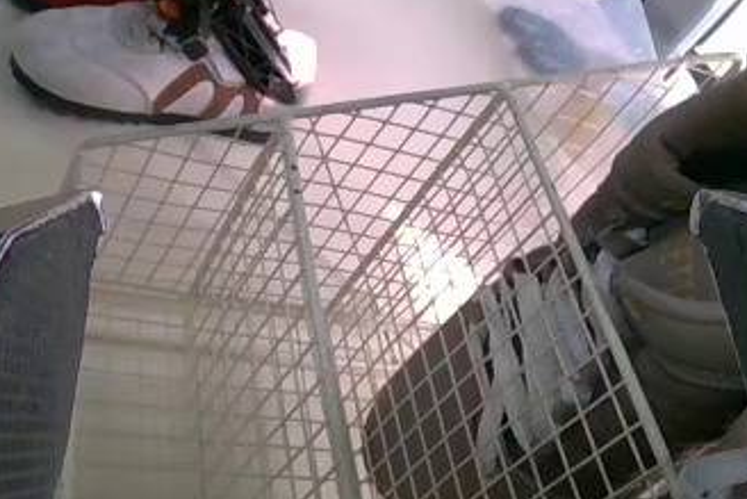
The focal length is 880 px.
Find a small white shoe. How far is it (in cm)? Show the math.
Pixel: (99, 60)
Edge pixels: (12, 63), (233, 63)
Size in the image = 233 - 12 = 221 px
True size ≈ 10.9 cm
Depth = focal length · true size / size in the image = 880 · 10.9 / 221 = 43.4 cm
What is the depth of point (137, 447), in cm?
35.5
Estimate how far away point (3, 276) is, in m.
0.073
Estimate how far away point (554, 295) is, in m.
0.280
